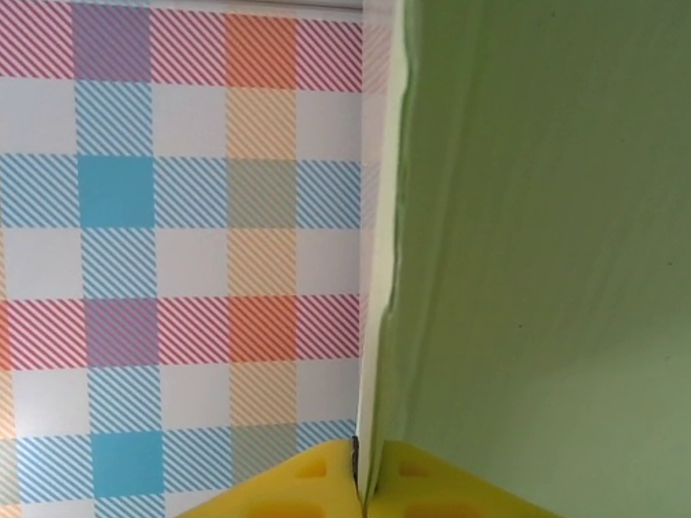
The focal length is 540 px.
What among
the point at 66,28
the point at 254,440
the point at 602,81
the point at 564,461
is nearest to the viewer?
the point at 602,81

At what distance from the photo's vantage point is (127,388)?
68.0cm

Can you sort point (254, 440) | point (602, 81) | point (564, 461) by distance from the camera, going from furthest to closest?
point (254, 440)
point (564, 461)
point (602, 81)

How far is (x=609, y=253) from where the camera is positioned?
10.9 cm

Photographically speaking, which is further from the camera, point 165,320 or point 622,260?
point 165,320

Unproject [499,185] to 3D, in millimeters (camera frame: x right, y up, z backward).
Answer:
(30, 14, -104)

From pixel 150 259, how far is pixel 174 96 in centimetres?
20.0

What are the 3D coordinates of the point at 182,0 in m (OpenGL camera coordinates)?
(-0.192, 0.305, -0.640)

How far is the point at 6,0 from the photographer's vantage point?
0.615 meters

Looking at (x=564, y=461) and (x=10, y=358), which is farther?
(x=10, y=358)

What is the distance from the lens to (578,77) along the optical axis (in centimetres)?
9.5

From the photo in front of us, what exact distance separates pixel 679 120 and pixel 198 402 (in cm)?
68.3

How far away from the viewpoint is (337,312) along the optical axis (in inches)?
28.17

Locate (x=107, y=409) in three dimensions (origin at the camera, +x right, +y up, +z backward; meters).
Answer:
(-0.302, -0.191, -0.679)

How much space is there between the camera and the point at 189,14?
0.647 m

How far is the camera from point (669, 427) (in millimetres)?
127

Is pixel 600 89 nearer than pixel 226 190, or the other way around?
pixel 600 89

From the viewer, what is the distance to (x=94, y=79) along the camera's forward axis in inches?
25.14

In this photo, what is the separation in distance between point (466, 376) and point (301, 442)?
64.8 centimetres

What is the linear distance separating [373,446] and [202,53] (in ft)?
2.173

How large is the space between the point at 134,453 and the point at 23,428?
0.447ft

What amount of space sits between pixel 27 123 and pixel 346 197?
15.20 inches

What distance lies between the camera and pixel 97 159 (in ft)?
2.125
